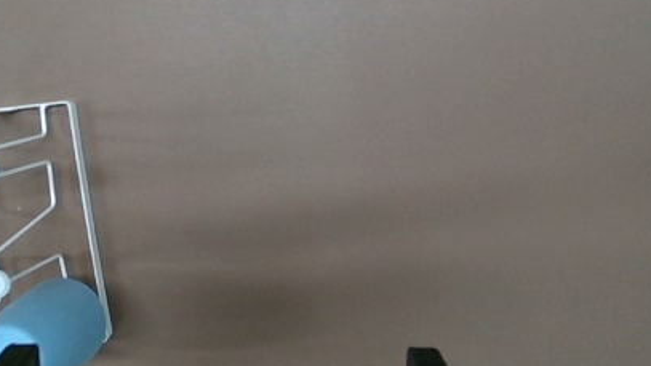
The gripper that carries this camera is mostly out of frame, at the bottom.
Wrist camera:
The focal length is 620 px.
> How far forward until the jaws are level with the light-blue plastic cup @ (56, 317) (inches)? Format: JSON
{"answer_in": 12.0}
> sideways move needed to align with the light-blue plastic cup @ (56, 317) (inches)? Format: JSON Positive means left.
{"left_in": 6.0}
